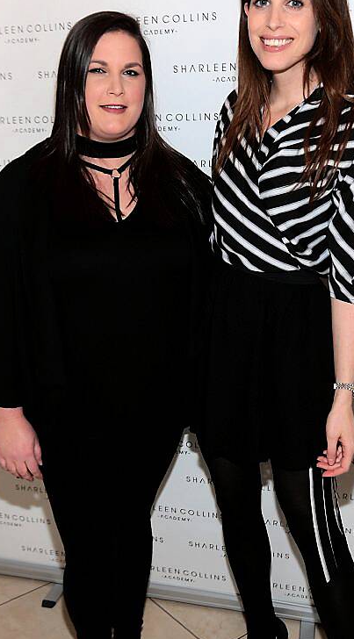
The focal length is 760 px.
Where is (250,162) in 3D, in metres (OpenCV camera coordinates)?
(0.15, -0.31, 1.52)

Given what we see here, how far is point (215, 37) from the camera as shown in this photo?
72.6 inches

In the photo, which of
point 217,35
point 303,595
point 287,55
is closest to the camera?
point 287,55

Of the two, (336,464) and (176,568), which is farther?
(176,568)

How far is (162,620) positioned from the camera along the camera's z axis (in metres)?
2.22

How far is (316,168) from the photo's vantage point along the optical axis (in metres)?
1.42

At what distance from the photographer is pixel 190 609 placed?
7.41 feet

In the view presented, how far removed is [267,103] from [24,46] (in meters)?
0.75

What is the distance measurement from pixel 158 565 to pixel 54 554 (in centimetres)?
35

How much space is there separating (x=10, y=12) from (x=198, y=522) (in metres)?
1.47

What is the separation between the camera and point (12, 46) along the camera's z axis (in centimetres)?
199

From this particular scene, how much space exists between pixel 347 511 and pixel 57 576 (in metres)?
0.95

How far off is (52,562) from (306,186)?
1542mm

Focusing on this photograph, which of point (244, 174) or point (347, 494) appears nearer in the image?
point (244, 174)

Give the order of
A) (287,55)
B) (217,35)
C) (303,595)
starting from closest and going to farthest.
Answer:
1. (287,55)
2. (217,35)
3. (303,595)

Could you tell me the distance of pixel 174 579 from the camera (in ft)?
7.52

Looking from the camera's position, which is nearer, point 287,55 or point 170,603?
point 287,55

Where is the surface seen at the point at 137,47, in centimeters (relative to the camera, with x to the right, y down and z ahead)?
(-8, -54, 154)

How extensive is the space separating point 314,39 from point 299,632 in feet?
5.17

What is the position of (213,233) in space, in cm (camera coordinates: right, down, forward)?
(8, -18, 165)

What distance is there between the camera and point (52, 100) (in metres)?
1.99

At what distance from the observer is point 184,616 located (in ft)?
7.31

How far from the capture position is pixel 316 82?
1.48 meters
